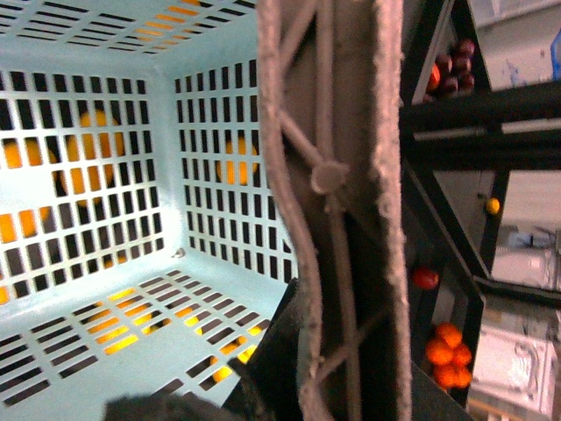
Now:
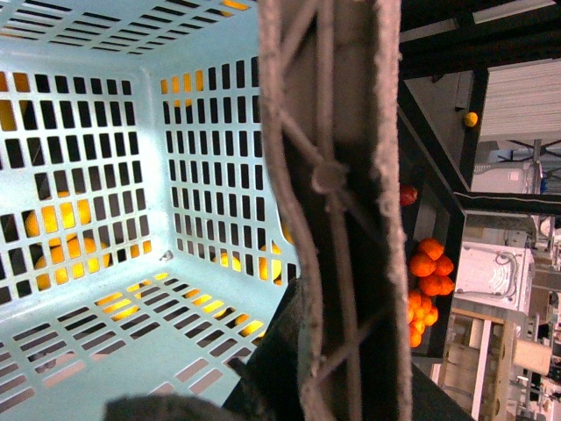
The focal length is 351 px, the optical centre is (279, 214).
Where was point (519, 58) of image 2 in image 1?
[542, 166]
